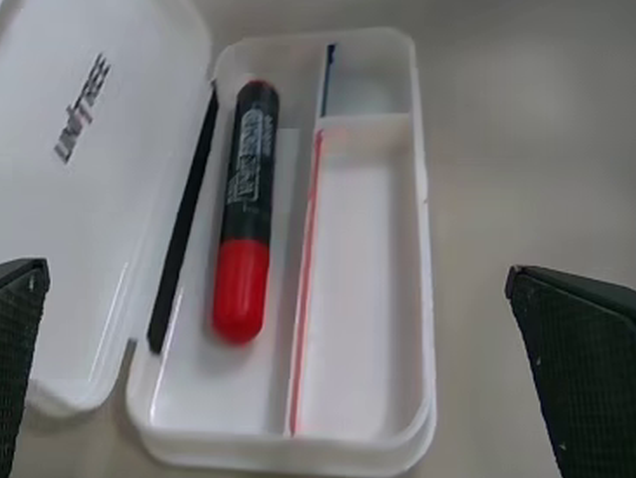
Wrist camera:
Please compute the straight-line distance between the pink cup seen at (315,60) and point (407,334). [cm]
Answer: I don't see the pink cup anywhere in the frame.
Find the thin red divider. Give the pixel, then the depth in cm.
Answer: (306,258), 23.1 cm
